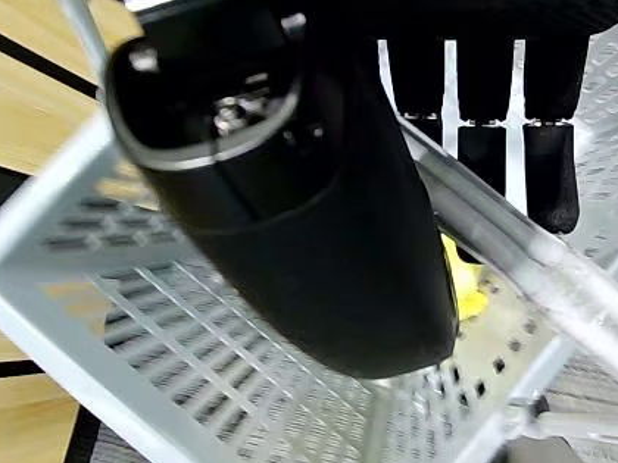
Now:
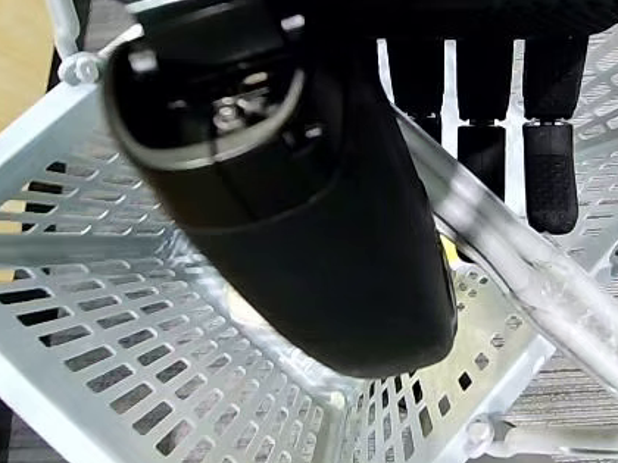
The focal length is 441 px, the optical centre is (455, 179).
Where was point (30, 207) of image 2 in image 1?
hidden
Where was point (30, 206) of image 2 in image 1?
hidden
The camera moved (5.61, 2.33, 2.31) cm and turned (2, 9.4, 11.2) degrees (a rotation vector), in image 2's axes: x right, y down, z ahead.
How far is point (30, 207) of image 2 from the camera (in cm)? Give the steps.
Match in image 1: hidden, so can't triangulate
Depth by eye ≈ 24.2 cm
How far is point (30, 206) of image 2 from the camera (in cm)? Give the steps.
Match in image 1: hidden, so can't triangulate
Depth by eye ≈ 24.1 cm
